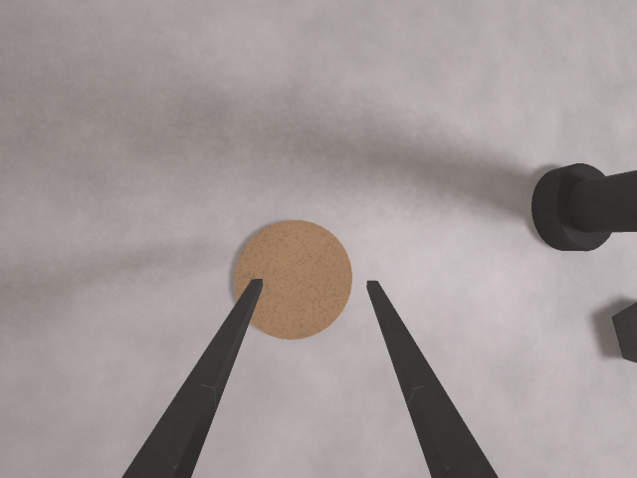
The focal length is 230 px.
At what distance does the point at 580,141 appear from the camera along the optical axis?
0.865 ft

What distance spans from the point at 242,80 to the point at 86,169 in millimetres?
128

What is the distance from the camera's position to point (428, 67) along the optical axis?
0.222m

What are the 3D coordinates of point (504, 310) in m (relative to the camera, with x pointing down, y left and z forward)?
(0.071, -0.185, 0.234)

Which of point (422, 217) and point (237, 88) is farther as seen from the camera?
point (422, 217)

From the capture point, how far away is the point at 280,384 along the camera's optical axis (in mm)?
184

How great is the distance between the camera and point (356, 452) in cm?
19.6

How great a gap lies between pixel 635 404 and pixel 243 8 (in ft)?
1.882

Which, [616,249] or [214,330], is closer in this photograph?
[214,330]

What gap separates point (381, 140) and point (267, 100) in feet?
0.337

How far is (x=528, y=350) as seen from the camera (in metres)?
0.239

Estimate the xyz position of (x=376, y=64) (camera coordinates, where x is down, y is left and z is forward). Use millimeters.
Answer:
(-157, -52, 210)

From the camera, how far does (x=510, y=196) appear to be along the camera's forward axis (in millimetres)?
240

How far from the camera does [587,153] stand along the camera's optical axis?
266 millimetres

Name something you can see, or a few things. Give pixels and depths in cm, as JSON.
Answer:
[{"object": "coaster", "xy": [295, 278], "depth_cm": 18.5}]

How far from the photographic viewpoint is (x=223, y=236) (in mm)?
178

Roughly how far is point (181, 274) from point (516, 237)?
1.019 ft
